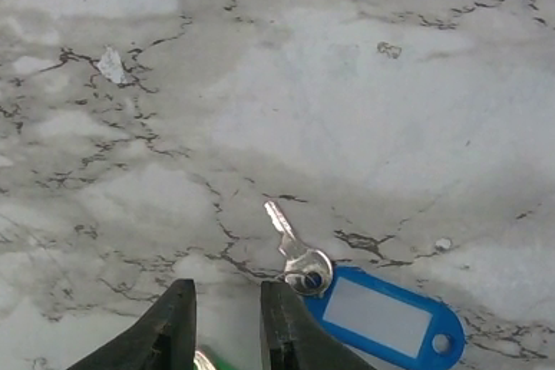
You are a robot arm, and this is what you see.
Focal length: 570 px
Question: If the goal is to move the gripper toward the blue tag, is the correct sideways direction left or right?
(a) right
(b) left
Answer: (a) right

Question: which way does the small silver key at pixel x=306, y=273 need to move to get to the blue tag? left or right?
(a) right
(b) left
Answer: (a) right

